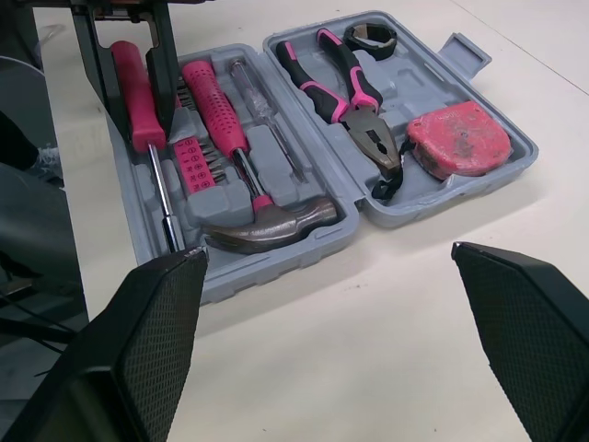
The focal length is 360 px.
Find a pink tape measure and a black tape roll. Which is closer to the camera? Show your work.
Pink tape measure: pixel (460, 138), depth: about 23.4 cm
Black tape roll: pixel (370, 38), depth: about 32.7 cm
Comparison: 23.4 < 32.7
Closer: pink tape measure
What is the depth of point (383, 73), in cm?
28.3
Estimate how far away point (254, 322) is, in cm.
18.6
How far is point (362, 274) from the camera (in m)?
0.201
